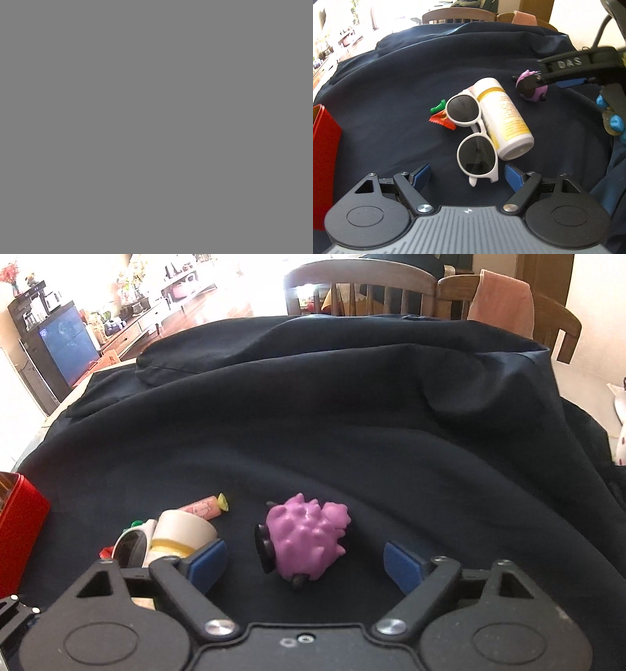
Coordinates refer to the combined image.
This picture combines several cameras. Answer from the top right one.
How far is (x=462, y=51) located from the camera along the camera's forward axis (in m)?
0.26

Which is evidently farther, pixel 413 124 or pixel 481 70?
pixel 481 70

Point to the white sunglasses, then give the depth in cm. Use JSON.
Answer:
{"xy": [476, 154], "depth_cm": 15.4}

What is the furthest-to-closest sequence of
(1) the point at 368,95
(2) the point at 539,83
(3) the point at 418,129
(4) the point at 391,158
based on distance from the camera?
(1) the point at 368,95
(3) the point at 418,129
(4) the point at 391,158
(2) the point at 539,83

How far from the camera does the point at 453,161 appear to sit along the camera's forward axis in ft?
0.55

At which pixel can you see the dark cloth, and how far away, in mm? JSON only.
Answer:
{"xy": [395, 94], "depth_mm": 226}

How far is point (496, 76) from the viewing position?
244 millimetres

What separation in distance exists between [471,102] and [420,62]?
145 mm

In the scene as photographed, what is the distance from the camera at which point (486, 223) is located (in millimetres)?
49

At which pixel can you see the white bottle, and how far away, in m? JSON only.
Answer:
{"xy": [505, 119], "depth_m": 0.153}

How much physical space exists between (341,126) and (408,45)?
235mm

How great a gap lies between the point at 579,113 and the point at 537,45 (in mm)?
203

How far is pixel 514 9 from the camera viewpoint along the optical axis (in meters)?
1.39

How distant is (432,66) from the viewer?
0.25 metres

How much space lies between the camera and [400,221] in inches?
1.84

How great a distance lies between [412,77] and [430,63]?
0.04 m

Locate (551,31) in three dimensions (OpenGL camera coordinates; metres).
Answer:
(0.234, 0.277, -0.289)

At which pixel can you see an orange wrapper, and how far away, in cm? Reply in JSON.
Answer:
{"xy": [441, 121], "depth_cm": 17.5}

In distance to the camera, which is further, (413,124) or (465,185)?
(413,124)

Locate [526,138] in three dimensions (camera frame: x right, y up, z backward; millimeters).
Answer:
(60, -8, -142)

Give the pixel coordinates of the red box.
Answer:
(324, 156)

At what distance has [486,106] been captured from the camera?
17.1 cm
